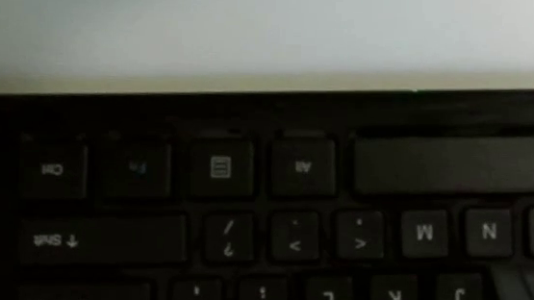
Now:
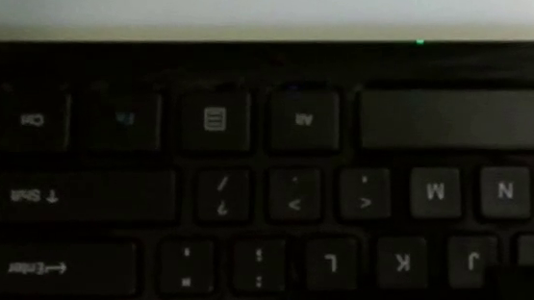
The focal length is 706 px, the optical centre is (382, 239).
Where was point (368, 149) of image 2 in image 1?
[363, 194]
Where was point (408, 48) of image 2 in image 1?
[400, 97]
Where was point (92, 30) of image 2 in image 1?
[105, 80]
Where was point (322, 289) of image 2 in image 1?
out of view
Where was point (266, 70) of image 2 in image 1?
[267, 120]
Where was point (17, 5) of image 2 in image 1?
[35, 57]
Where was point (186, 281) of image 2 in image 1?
out of view
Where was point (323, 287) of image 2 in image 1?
out of view
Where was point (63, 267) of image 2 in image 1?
out of view
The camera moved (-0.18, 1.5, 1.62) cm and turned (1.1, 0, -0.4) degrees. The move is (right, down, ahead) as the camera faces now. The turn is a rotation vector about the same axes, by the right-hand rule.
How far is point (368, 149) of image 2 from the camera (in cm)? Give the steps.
In image 1: (363, 194)
Lens distortion: small
Without the rotation = (363, 194) rotated by (-1.1, 0, 0.4) degrees = (363, 207)
Parallax in y = 207 - 149 = 58 px
Pixels from centre = 207 - 239 = -32 px
Depth = (focal length * move down - pixels from centre * move ahead) / parallax = (706 * 1.5 - (-32) * 1.62) / 58 = (1059 - (-51.84)) / 58 = 1110.84 / 58 = 19.2 cm
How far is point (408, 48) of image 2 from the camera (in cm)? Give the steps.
In image 1: (400, 97)
Lens distortion: small
Without the rotation = (400, 97) rotated by (-1.1, 0, 0.4) degrees = (401, 111)
Parallax in y = 111 - 48 = 63 px
Pixels from centre = 111 - 239 = -128 px
Depth = (focal length * move down - pixels from centre * move ahead) / parallax = (706 * 1.5 - (-128) * 1.62) / 63 = (1059 - (-207.36)) / 63 = 1266.36 / 63 = 20.1 cm
